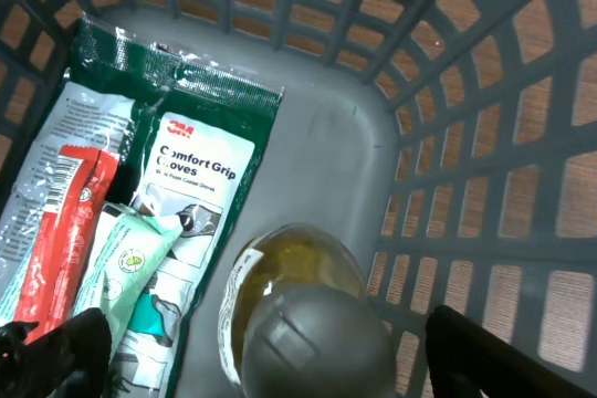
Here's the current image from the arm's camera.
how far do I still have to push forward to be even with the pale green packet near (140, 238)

around 0.088 metres

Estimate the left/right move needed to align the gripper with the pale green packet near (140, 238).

0.067 metres left

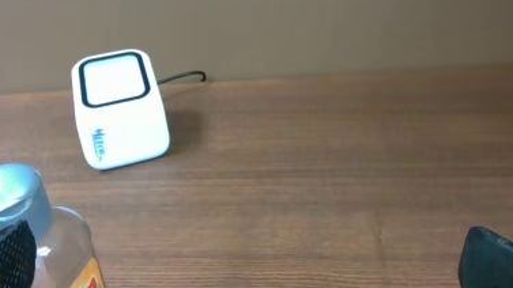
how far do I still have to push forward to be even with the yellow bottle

around 0.062 metres

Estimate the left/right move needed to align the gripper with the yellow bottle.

0.094 metres left

